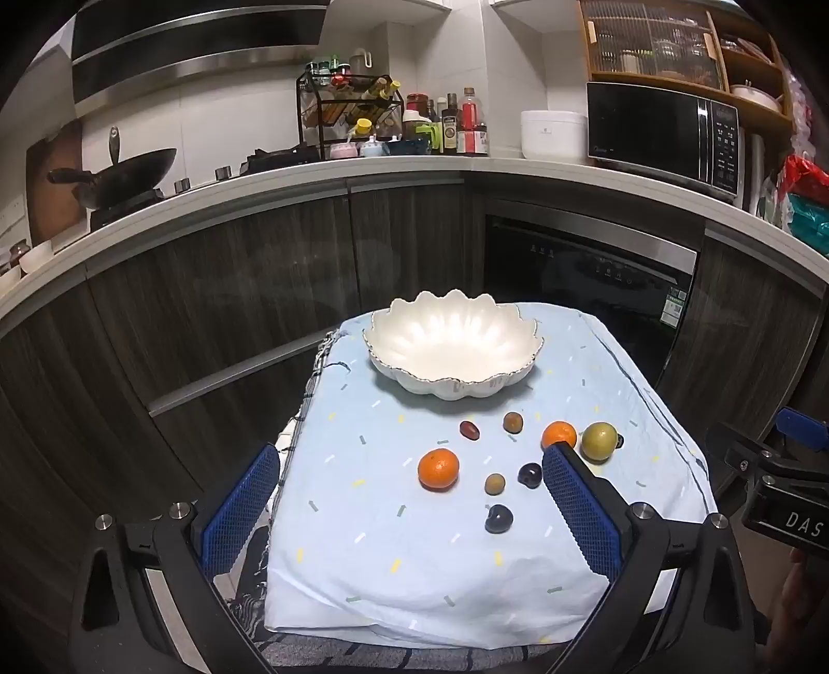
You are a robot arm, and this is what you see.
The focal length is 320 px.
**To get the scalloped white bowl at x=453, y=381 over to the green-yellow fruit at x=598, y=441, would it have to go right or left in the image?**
right

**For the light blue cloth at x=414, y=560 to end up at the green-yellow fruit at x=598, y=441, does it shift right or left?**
right

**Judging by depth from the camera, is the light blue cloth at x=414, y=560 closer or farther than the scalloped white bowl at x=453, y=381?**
closer

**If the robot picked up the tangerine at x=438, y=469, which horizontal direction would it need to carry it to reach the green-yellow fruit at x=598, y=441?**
right

